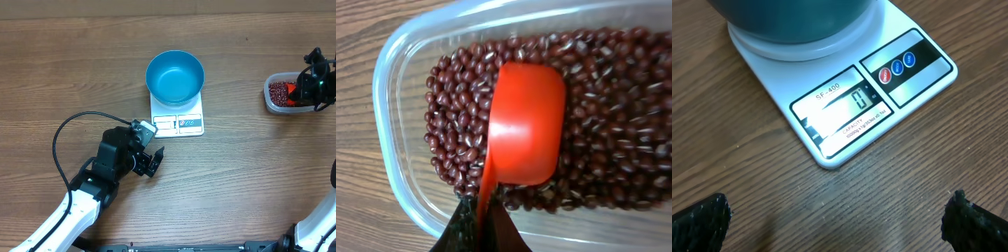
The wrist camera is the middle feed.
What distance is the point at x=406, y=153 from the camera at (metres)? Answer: 0.205
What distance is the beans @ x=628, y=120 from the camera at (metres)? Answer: 0.113
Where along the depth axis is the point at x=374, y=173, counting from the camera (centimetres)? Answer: 22.3
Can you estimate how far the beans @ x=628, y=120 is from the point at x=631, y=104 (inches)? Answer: 0.3
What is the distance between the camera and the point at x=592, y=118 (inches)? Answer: 4.6
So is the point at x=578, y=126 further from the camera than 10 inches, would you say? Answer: No.
